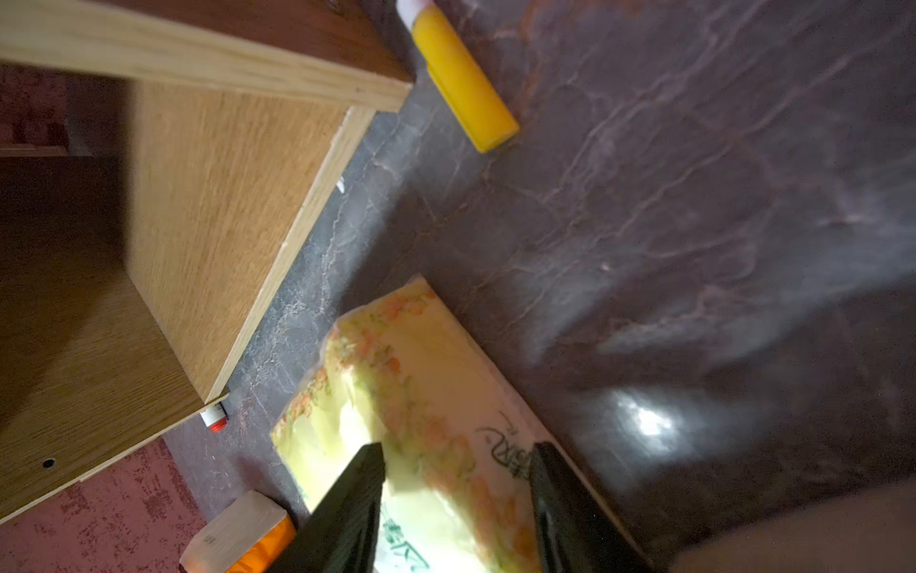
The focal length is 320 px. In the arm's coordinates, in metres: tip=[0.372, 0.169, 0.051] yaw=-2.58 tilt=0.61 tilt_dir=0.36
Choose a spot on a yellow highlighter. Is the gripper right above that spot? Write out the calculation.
Yellow highlighter: at (461, 84)
Where the gripper would land: (454, 464)
Offset right in the picture ≈ -0.016 m, after correcting for the viewing angle (in raw pixels, the point is right of the landing spot)
Offset up in the picture ≈ 0.097 m
Picture right, in the arm's axes = (cos(yaw), sin(yaw)) = (cos(-2.58), sin(-2.58)) = (-0.846, -0.533)
Picture up, in the arm's axes = (-sin(yaw), cos(yaw)) = (0.533, -0.846)
Move = offset right × picture right + offset up × picture up = -0.016 × (-0.846, -0.533) + 0.097 × (0.533, -0.846) = (0.065, -0.074) m
New position = tip + move = (0.372, 0.169) + (0.065, -0.074) = (0.437, 0.095) m
Distance to move = √(0.065² + (-0.074)²) = 0.098 m
Lined up (within 0.02 m)? 0.098 ≥ 0.02, so no
